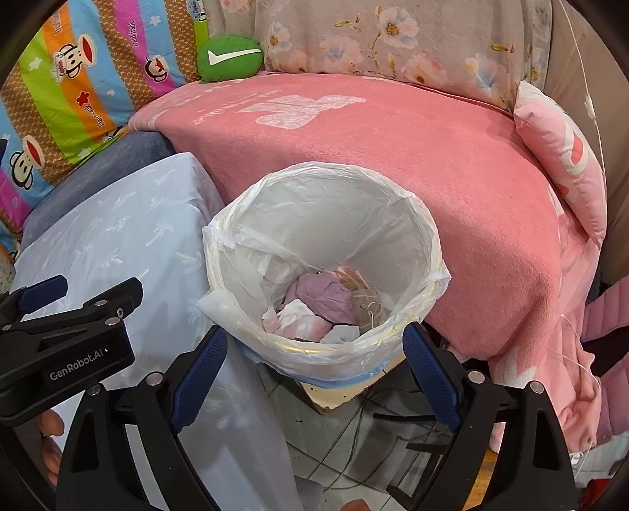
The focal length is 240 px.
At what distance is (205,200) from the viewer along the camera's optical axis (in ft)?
1.266

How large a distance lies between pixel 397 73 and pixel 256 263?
0.874 meters

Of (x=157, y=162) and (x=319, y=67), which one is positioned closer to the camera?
(x=157, y=162)

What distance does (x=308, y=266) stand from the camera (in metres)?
0.440

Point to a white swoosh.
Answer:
(229, 57)

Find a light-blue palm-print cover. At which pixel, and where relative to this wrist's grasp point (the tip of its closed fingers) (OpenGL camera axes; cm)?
[117,235], offset (-31.3, 8.2, -15.8)

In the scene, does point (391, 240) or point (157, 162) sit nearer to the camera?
point (391, 240)

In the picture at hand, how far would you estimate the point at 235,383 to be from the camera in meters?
0.174

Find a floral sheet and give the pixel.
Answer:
(374, 35)

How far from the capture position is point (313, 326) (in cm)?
34.6

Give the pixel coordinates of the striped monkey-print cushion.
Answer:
(70,79)

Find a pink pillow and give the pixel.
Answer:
(562, 157)

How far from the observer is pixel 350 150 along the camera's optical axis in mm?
313

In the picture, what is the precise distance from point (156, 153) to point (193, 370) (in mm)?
877

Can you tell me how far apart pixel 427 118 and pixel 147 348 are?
0.606m

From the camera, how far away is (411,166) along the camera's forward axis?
287mm

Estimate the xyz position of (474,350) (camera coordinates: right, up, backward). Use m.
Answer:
(0.256, -0.138, -0.316)

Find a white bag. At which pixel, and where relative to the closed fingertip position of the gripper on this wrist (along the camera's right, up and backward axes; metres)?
(428, 244), offset (0.116, 0.058, -0.106)

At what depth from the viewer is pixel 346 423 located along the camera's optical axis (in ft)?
2.369

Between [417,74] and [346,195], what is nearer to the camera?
[346,195]

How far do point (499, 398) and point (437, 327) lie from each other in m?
0.340

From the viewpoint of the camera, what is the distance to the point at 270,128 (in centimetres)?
37.7

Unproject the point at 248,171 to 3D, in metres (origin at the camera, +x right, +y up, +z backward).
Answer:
(-0.132, 0.181, -0.439)
